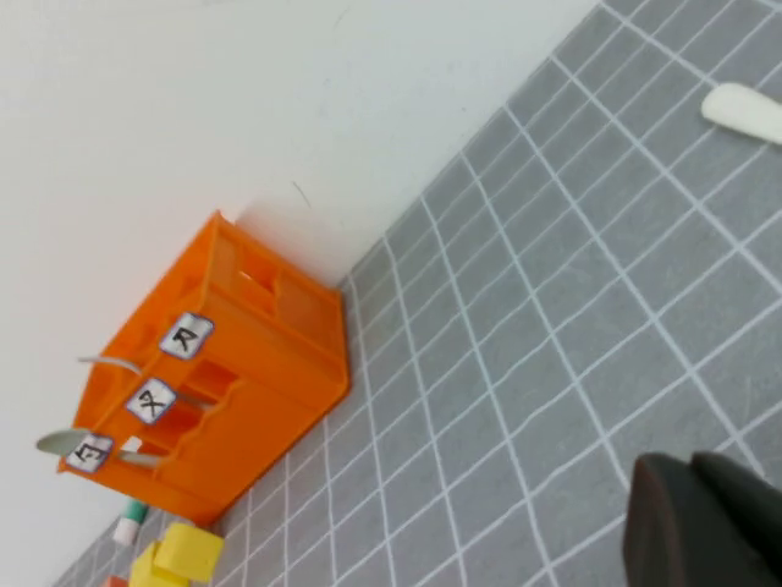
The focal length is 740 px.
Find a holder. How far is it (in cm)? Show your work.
Position in the image: (220, 380)
Endpoints: (119, 490), (306, 274)
Span in pixels = sqrt((306 - 119)^2 + (490 - 274)^2) = 286 px
True span ≈ 21.7 cm
Distance from the camera = focal length * true span / span in pixels = 740 * 21.7 / 286 = 56.1 cm
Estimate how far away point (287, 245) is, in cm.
62.6
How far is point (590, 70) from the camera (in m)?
0.505
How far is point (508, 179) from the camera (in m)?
0.517
